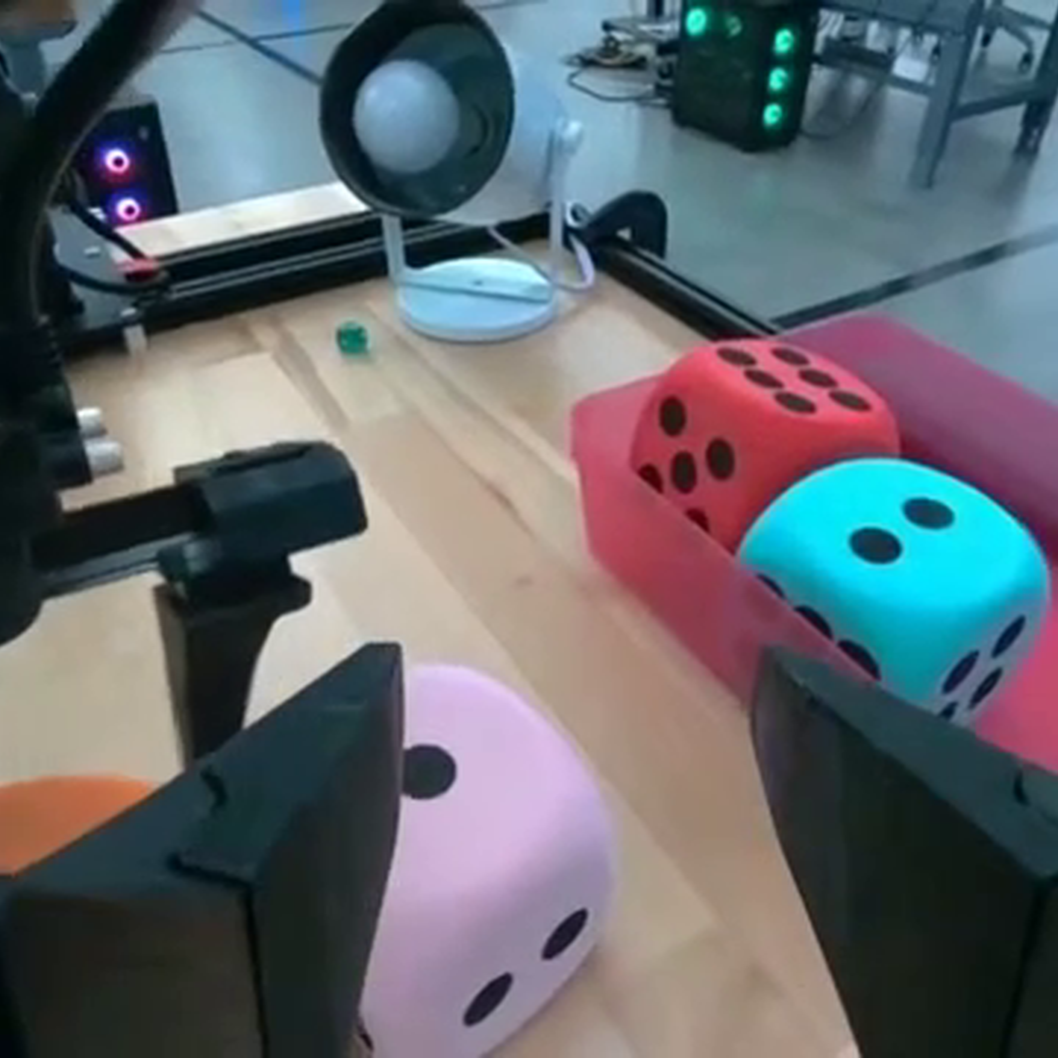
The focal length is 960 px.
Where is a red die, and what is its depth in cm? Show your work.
Pixel: (762, 412)
Edge pixels: (651, 486), (846, 371)
Span in pixels = √((846 − 651)² + (486 − 371)²) = 226 px
Real span ≈ 8.8 cm
Distance from the camera = focal length × real span ÷ span in pixels = 960 × 8.8 ÷ 226 = 37.4 cm
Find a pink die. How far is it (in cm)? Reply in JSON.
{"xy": [501, 877], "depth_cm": 22.5}
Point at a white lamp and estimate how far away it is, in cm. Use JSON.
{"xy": [451, 136], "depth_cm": 51.2}
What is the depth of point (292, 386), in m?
0.548
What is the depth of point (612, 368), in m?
0.563
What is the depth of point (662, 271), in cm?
62.6
